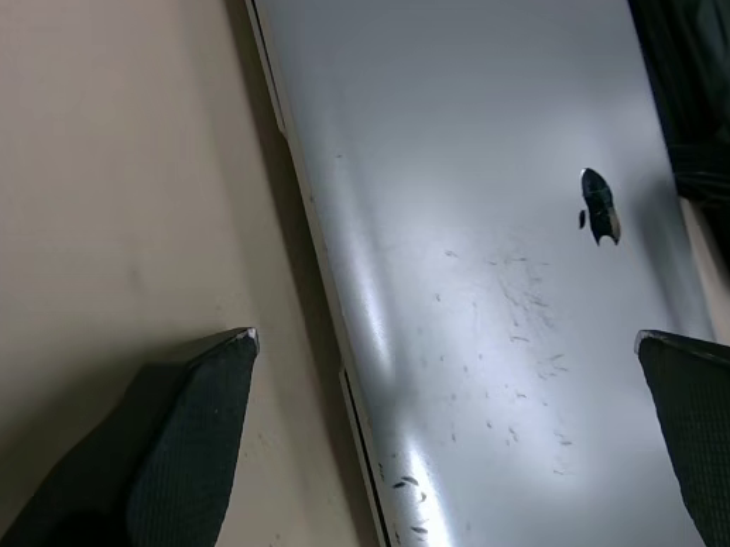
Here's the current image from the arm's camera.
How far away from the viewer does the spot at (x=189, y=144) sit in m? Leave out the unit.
0.106
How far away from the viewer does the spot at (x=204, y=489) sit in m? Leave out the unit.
0.078
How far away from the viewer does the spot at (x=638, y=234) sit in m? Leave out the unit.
0.205
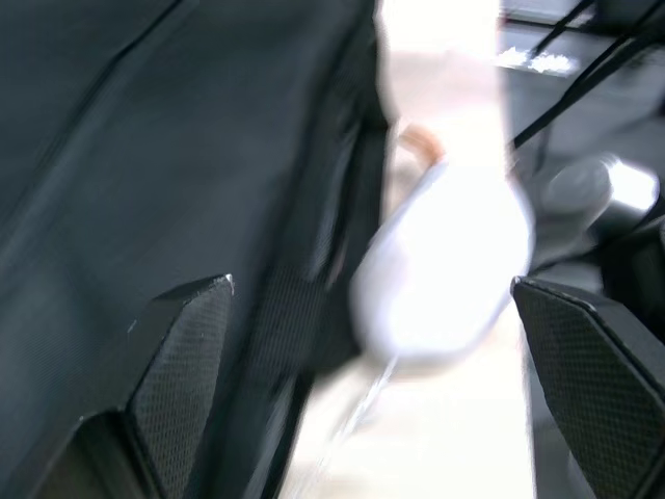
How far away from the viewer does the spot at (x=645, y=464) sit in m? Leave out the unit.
0.061
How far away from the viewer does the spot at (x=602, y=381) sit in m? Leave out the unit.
0.068
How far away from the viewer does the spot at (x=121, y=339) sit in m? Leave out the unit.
0.066
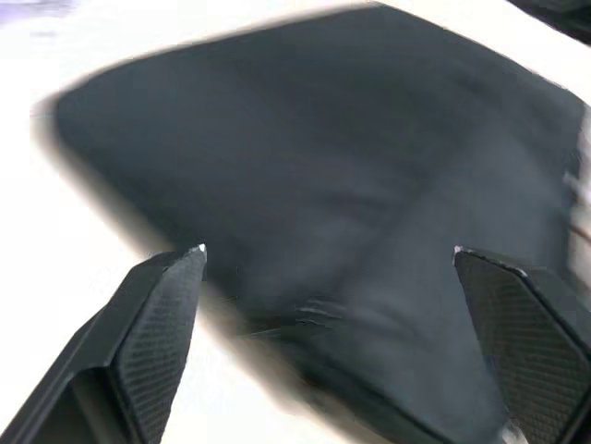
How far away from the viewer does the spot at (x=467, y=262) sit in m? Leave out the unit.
0.095
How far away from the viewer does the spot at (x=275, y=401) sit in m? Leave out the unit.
0.149
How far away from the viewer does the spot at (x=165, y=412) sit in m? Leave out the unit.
0.075
